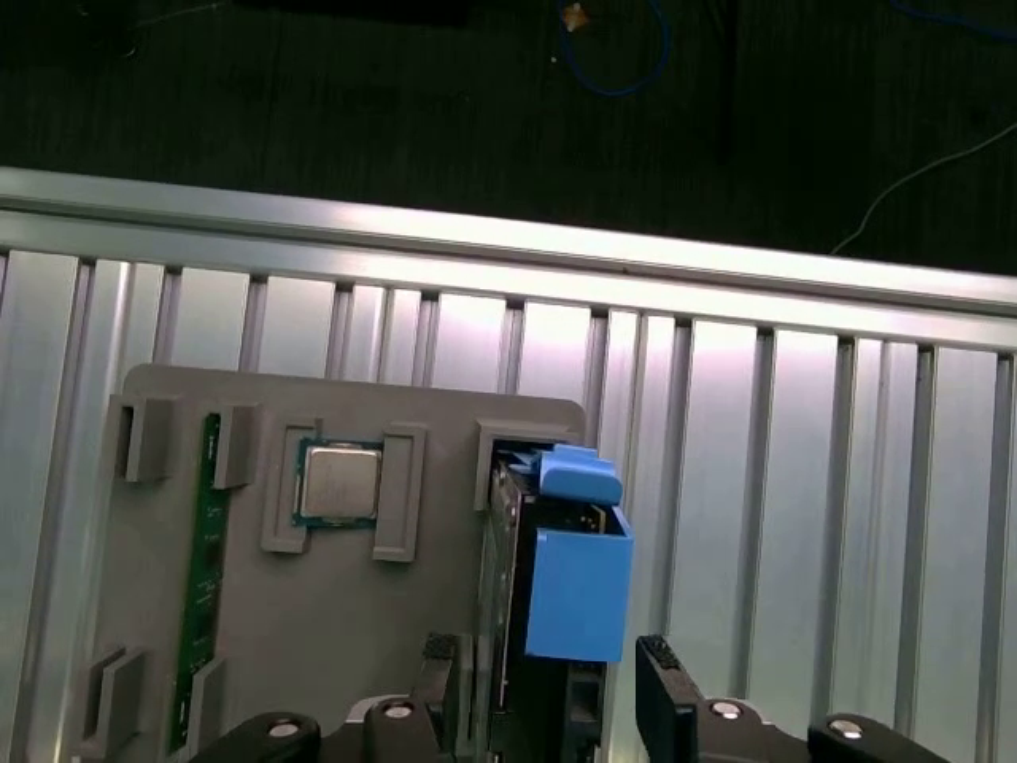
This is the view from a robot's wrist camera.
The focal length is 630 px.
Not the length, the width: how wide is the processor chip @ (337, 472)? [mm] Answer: Around 32 millimeters
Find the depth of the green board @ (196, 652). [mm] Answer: Around 251 millimeters
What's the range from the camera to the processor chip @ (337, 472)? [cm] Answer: Around 26.5 centimeters
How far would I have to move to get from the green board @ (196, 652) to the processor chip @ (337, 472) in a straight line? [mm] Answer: Around 90 millimeters
